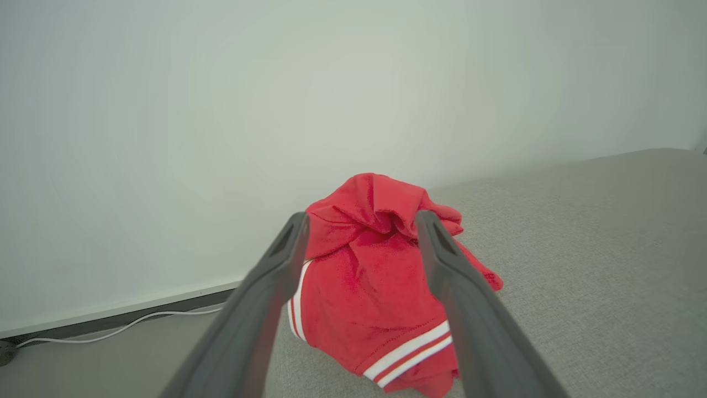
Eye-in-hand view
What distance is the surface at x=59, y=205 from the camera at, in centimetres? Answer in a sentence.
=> The distance between the lens and the surface at x=59, y=205 is 48.0 cm.
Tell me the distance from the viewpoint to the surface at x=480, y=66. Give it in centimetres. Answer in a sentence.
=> The surface at x=480, y=66 has a depth from the camera of 51.5 cm.
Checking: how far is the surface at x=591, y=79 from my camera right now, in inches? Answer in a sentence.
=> Looking through the camera, the surface at x=591, y=79 is about 21.8 in away.
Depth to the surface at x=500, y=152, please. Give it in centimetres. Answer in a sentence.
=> The estimated depth of the surface at x=500, y=152 from the camera is 62.6 cm.
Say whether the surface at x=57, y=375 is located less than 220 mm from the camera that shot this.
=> no
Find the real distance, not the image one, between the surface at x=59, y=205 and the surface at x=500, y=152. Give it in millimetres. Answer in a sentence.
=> The straight-line distance between the surface at x=59, y=205 and the surface at x=500, y=152 is 897 mm.
